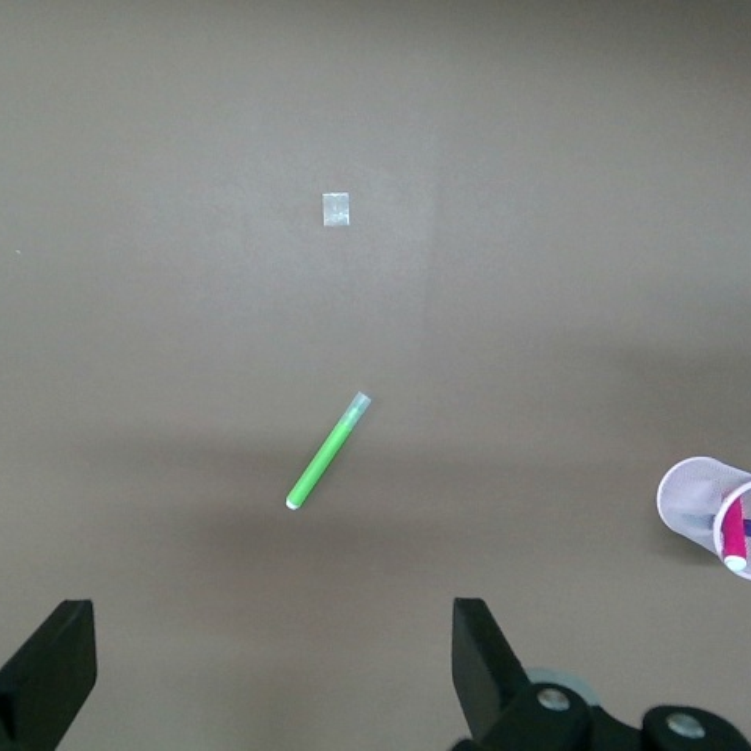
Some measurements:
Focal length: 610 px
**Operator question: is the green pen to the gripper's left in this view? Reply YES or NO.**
NO

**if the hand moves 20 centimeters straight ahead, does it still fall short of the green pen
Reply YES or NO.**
YES

